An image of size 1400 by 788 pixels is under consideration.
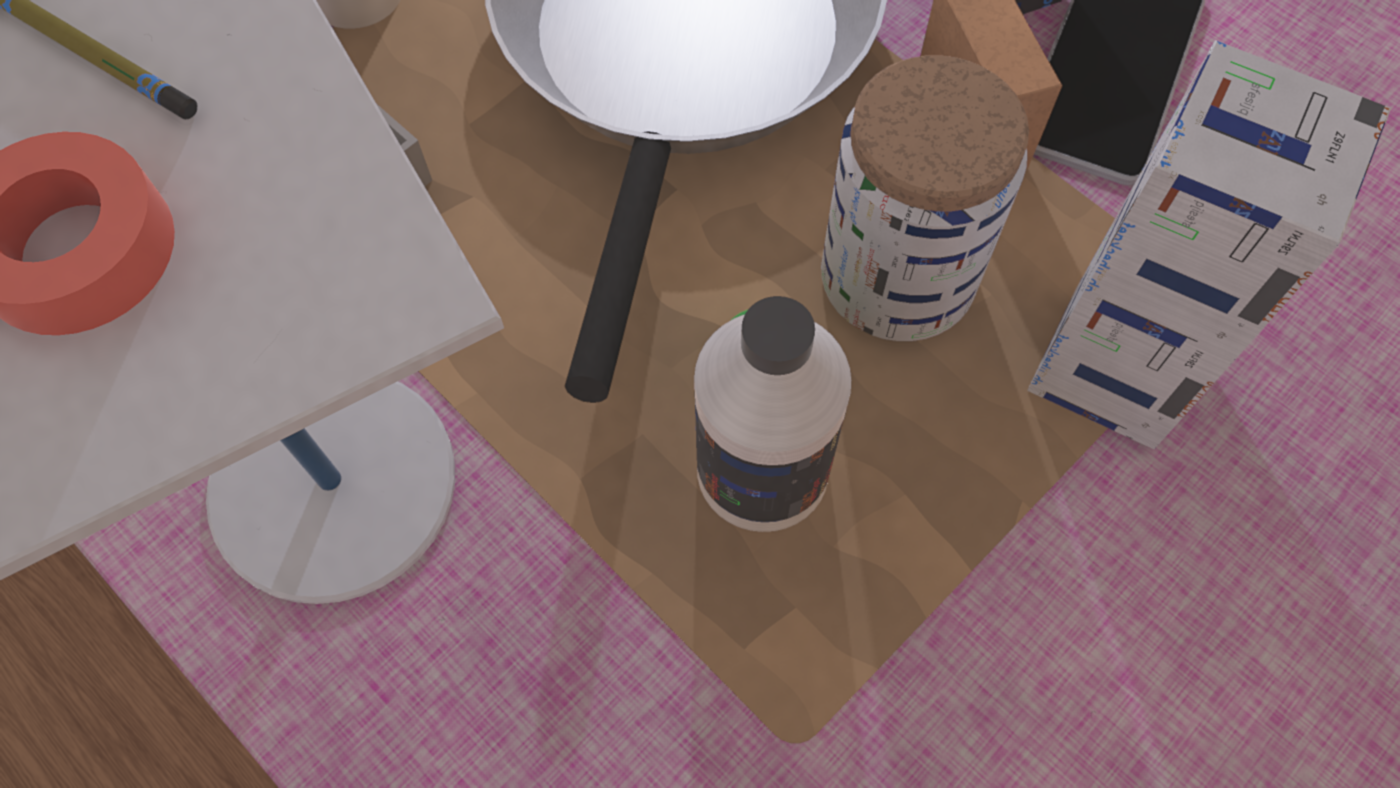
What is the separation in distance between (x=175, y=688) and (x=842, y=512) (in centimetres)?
111.4

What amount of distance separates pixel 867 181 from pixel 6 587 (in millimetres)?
1367

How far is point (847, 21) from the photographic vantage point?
0.732 meters

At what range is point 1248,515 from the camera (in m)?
0.615

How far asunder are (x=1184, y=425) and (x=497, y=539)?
0.369 metres

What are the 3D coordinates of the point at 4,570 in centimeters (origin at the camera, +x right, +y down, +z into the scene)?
(-18.9, 4.8, 32.3)

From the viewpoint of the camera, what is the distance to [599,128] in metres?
0.680

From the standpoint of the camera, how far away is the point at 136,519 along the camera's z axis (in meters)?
0.619

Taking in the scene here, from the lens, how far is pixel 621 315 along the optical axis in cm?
59.3

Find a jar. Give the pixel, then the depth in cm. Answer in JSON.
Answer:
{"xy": [921, 195], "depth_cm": 53.2}

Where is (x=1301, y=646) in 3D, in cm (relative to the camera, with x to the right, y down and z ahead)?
(29.6, 12.4, 58.6)

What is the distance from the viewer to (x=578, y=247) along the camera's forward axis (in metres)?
0.683

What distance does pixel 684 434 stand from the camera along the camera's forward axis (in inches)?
24.97

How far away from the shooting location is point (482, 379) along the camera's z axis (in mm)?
649

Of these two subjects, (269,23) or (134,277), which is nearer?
(134,277)

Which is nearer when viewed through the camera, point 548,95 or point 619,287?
point 619,287

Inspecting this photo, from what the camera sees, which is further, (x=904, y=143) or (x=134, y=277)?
(x=904, y=143)

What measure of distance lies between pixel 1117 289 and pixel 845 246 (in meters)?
0.136
